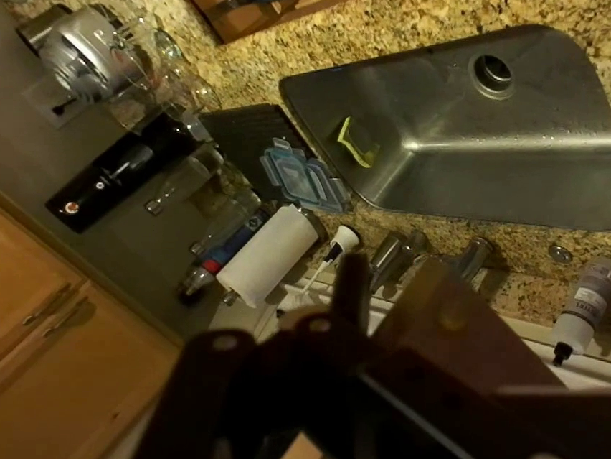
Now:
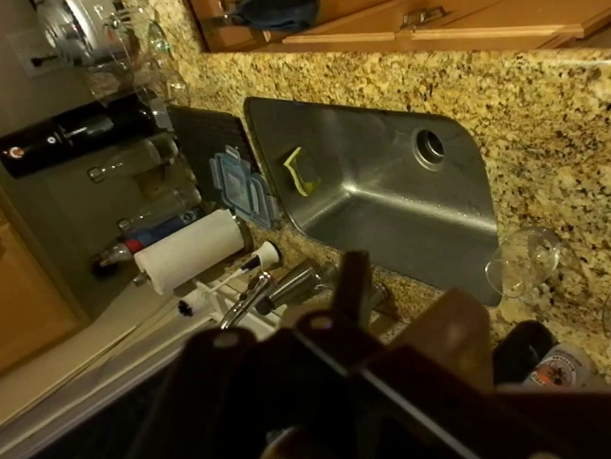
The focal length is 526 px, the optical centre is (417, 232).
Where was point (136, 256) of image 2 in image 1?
[218, 276]
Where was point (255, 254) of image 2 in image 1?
[334, 242]
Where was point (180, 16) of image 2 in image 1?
[183, 13]
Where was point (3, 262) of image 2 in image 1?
[98, 319]
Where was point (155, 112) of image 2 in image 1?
[189, 126]
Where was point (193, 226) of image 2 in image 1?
[262, 231]
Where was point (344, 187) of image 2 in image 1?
[405, 146]
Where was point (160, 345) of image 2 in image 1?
hidden
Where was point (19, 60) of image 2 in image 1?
[42, 114]
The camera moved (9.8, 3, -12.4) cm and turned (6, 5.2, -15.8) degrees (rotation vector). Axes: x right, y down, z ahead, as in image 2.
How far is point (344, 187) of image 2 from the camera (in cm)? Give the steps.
Match in image 1: (405, 146)
Lens distortion: small
Without the rotation = (405, 146) rotated by (-6, -5.2, 15.8) degrees = (374, 194)
Parallax in x = 374 − 344 = 30 px
Pixels from centre = 374 − 417 = -43 px
Depth = (focal length × move right − pixels from centre × move ahead) / parallax = (526 × 9.8 − (-43) × (-12.4)) / 30 = (5154.8 − 533.2) / 30 = 4621.6 / 30 = 154.1 cm
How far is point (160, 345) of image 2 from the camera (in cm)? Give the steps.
Match in image 1: hidden, so can't triangulate
Estimated depth ≈ 148.2 cm
